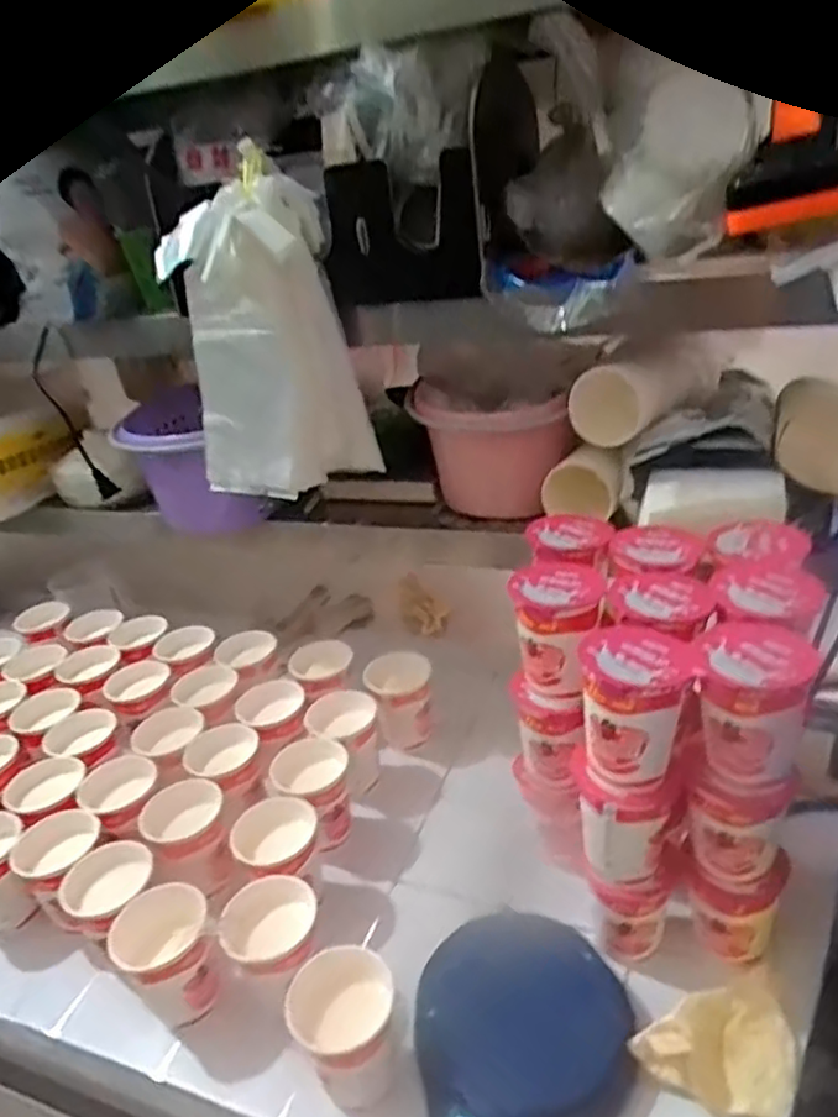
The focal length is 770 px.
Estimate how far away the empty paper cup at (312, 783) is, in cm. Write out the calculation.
Endpoints: (324, 737), (324, 849)
Real size ≈ 10.0 cm
Apparent size = 849 − 737 = 112 px
Depth = focal length × real size / apparent size = 770 × 10.0 / 112 = 68.8 cm
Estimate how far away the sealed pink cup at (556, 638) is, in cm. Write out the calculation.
Endpoints: (556, 562), (557, 698)
Real size ≈ 10.1 cm
Apparent size = √((557 − 556)² + (698 − 562)²) = 136 px
Depth = focal length × real size / apparent size = 770 × 10.1 / 136 = 57.2 cm
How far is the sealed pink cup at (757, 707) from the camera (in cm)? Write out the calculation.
Endpoints: (753, 623), (753, 791)
Real size ≈ 10.4 cm
Apparent size = 791 − 623 = 168 px
Depth = focal length × real size / apparent size = 770 × 10.4 / 168 = 47.7 cm
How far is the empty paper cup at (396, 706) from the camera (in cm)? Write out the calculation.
Endpoints: (398, 651), (398, 749)
Real size ≈ 10.2 cm
Apparent size = 749 − 651 = 98 px
Depth = focal length × real size / apparent size = 770 × 10.2 / 98 = 80.1 cm
